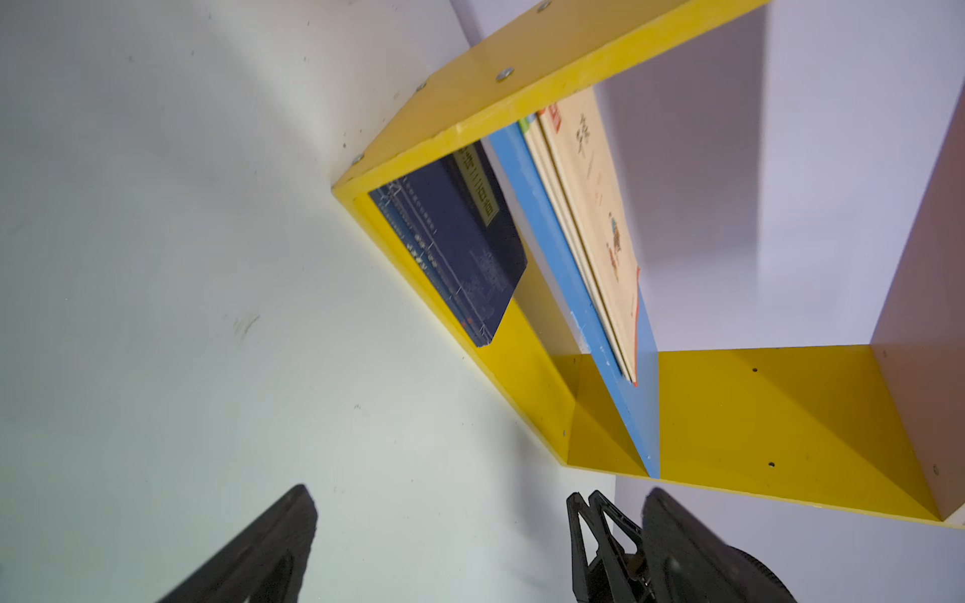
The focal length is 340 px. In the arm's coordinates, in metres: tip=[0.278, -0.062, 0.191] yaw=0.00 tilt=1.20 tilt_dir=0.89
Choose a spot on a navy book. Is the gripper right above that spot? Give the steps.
Navy book: pixel (450, 204)
Going straight down, the gripper lands at: (212, 471)
Offset right in the picture ≈ 0.120 m
Offset up in the picture ≈ 0.206 m
Picture right, in the arm's axes = (cos(yaw), sin(yaw)) = (cos(0.00), sin(0.00)) = (1.000, 0.000)
Picture up, in the arm's axes = (-sin(yaw), cos(yaw)) = (0.000, 1.000)
Move = offset right * picture right + offset up * picture up = 0.120 * (1.000, 0.000) + 0.206 * (0.000, 1.000) = (0.120, 0.206) m
Goal = tip + move = (0.278, -0.062) + (0.120, 0.206) = (0.398, 0.144) m
Length of the move = sqrt(0.120^2 + 0.206^2) = 0.238 m
Lined up (within 0.02 m)? 0.238 >= 0.02, so no
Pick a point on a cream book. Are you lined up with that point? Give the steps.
Cream book: pixel (571, 120)
Going straight down, the gripper lands at: (212, 471)
Offset right in the picture ≈ 0.100 m
Offset up in the picture ≈ 0.214 m
Picture right, in the arm's axes = (cos(yaw), sin(yaw)) = (cos(0.00), sin(0.00)) = (1.000, 0.000)
Picture up, in the arm's axes = (-sin(yaw), cos(yaw)) = (0.000, 1.000)
Move = offset right * picture right + offset up * picture up = 0.100 * (1.000, 0.000) + 0.214 * (0.000, 1.000) = (0.100, 0.214) m
Goal = tip + move = (0.278, -0.062) + (0.100, 0.214) = (0.378, 0.152) m
Length of the move = sqrt(0.100^2 + 0.214^2) = 0.236 m
Lined up (within 0.02 m)? 0.236 >= 0.02, so no
